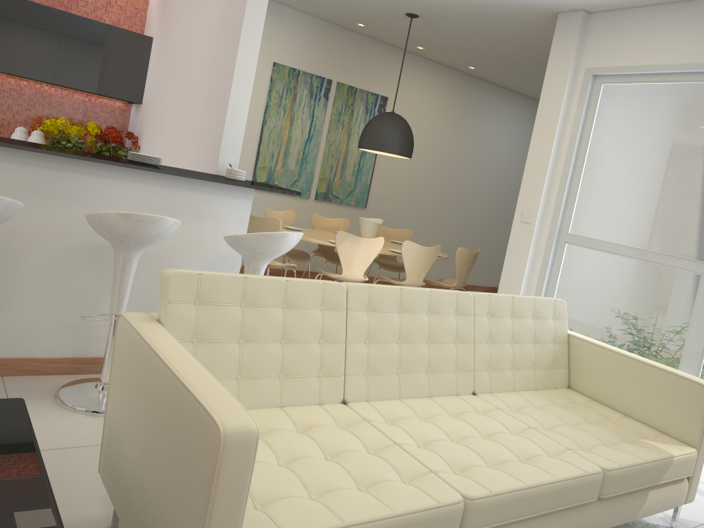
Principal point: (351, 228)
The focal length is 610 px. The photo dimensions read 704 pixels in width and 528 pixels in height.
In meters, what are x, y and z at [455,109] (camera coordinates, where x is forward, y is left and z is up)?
(8.81, -1.50, 1.71)

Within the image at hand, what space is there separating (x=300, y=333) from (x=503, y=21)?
4.71 metres

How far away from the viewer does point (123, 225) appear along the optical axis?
2883 mm

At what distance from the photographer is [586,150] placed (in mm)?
5252

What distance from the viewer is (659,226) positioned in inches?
184

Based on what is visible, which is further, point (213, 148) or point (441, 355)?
point (213, 148)

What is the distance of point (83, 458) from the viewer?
2.56 meters

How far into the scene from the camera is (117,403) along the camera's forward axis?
81.6 inches

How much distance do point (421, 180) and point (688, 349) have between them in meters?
4.79

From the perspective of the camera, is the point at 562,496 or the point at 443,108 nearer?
the point at 562,496

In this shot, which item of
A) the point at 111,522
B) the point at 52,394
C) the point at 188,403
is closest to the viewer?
the point at 188,403

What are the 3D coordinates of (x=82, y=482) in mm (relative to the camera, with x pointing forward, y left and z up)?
(2381, 1053, -995)

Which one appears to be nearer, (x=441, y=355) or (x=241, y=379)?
(x=241, y=379)

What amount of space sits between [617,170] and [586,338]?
2113mm

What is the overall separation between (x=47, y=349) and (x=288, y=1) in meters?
4.91

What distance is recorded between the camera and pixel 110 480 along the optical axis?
2.04 meters

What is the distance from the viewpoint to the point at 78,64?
5.63 metres

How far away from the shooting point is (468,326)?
3.00 m

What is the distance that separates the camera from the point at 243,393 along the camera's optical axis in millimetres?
2262

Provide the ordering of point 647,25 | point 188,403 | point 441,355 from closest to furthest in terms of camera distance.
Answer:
point 188,403
point 441,355
point 647,25

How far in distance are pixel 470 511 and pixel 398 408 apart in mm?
679

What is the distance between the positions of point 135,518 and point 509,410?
1747 mm

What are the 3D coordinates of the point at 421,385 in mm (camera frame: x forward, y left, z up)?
(2786, -319, -720)
